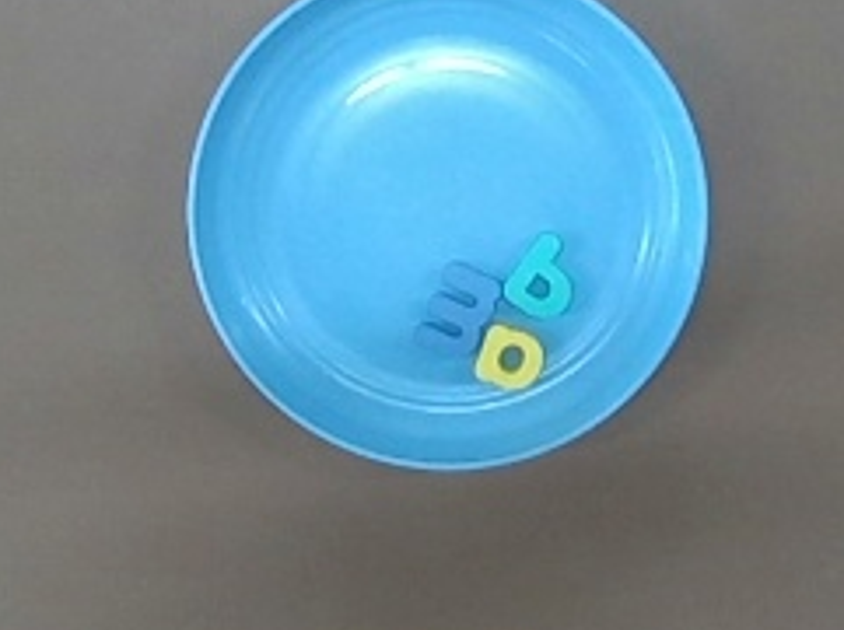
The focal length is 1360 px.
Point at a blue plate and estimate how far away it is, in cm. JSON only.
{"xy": [446, 197], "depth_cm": 53.4}
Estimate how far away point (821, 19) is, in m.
0.524
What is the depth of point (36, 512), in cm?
56.4
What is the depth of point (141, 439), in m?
0.558
